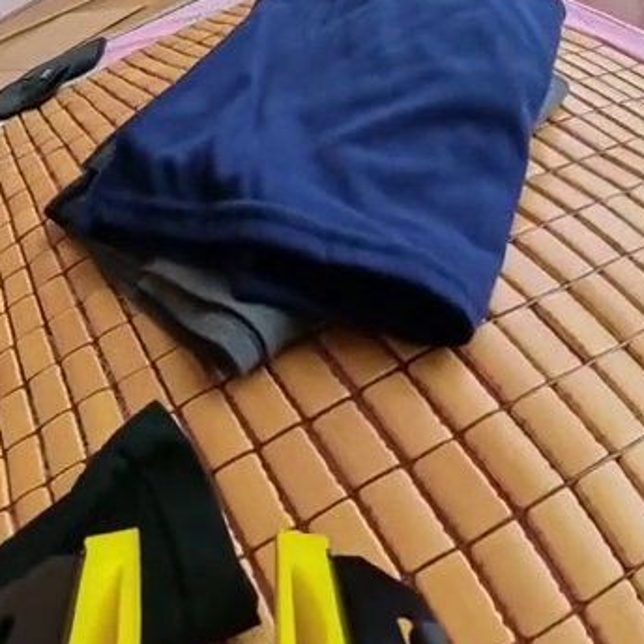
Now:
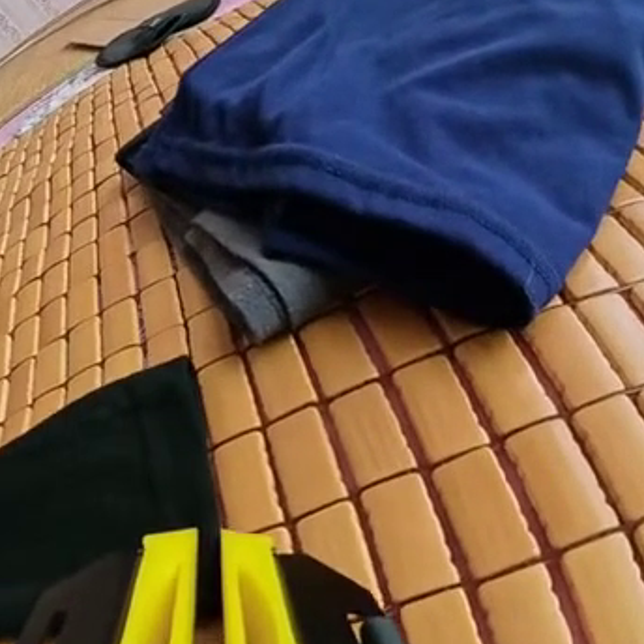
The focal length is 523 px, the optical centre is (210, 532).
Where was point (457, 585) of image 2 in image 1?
[454, 549]
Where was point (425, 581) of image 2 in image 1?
[428, 551]
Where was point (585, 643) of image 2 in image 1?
[558, 571]
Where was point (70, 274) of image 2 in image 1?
[12, 326]
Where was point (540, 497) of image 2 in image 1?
[500, 472]
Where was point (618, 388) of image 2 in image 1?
[541, 382]
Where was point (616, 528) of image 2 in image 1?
[562, 485]
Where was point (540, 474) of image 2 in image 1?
[497, 455]
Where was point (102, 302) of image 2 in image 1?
[57, 351]
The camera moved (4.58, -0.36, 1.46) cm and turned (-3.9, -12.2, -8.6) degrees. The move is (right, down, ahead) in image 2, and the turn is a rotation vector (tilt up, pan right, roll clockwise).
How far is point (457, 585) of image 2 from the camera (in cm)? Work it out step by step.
Same point in image 1: (454, 549)
Lens distortion: too large to triangulate
Estimated depth ≈ 12.2 cm
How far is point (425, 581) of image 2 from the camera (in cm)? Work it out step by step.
Same point in image 1: (428, 551)
Lens distortion: too large to triangulate
Estimated depth ≈ 12.6 cm
